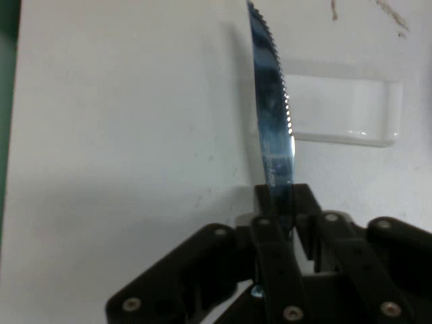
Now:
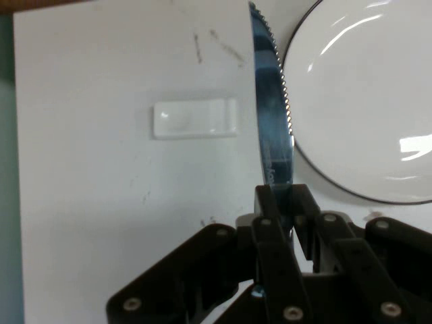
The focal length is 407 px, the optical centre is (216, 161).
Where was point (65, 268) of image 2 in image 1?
out of view
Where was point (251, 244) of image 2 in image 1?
on the gripper
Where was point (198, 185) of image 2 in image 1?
hidden
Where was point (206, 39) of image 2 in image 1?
out of view
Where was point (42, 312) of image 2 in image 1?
out of view
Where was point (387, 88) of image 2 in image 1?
out of view
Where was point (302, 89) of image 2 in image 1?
out of view
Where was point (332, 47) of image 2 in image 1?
out of view
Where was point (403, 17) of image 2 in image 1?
out of view
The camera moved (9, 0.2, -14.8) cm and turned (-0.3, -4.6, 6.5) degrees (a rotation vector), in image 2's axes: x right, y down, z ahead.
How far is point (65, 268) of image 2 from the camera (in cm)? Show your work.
In image 1: out of view, so can't triangulate
Depth by eye ≈ 37.9 cm
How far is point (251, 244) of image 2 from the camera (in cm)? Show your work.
In image 1: it moves with the camera, so can't triangulate
Depth by eye ≈ 14.2 cm
